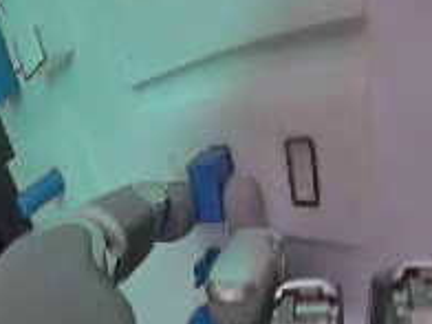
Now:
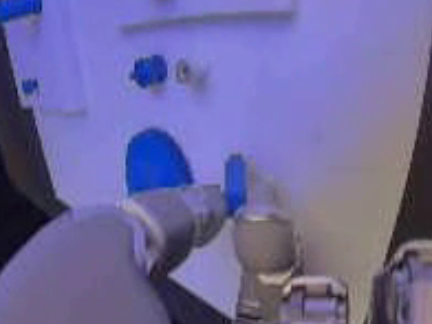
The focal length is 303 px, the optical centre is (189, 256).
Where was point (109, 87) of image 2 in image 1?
[155, 274]
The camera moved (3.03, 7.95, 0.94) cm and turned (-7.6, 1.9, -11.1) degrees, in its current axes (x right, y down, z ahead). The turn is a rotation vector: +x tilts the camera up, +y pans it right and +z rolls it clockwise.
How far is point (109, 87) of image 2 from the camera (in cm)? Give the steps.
Same point in image 1: (155, 274)
Lens distortion: too large to triangulate
Depth by eye ≈ 21.4 cm
